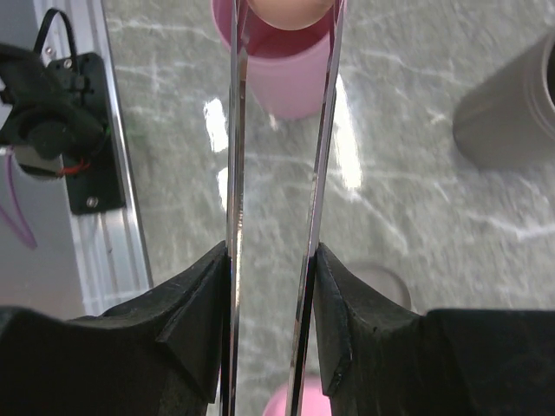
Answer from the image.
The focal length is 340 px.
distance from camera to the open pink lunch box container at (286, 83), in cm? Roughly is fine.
Close to 30 cm.
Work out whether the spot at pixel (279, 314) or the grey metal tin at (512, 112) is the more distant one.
It would be the spot at pixel (279, 314).
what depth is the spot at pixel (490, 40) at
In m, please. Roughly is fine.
It's 0.39 m away.
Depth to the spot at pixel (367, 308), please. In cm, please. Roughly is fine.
Estimated at 8 cm.
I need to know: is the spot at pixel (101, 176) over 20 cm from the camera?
Yes
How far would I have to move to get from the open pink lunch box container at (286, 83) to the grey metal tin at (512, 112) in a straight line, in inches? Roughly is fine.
Around 7 in, point to point.
